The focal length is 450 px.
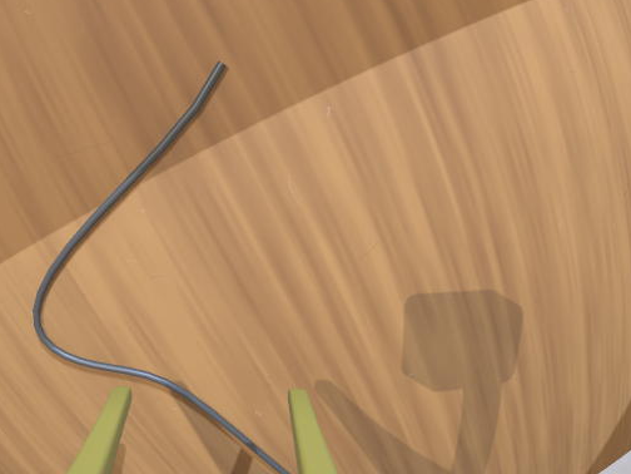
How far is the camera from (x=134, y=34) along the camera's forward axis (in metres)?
0.128

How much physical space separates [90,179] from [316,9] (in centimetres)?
9.7

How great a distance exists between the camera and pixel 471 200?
0.542 ft

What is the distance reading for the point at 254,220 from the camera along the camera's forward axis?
0.155 meters

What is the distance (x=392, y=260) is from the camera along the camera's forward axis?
0.168 metres

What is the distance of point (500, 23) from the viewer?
145 millimetres

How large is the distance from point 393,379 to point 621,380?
0.513 ft

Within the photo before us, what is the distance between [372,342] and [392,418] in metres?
0.045

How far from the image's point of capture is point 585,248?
18.2 cm

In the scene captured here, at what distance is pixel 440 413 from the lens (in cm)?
19.8

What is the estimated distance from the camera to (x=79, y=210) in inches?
5.68

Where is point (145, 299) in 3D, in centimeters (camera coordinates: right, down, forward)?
(-6.3, 2.4, 15.9)

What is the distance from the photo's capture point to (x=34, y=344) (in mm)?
158

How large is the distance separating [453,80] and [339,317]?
0.098 metres

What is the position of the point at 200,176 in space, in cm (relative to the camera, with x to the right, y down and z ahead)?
(-3.9, -2.1, 14.7)

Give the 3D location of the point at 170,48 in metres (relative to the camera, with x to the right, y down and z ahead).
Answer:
(-0.046, -0.062, 0.132)
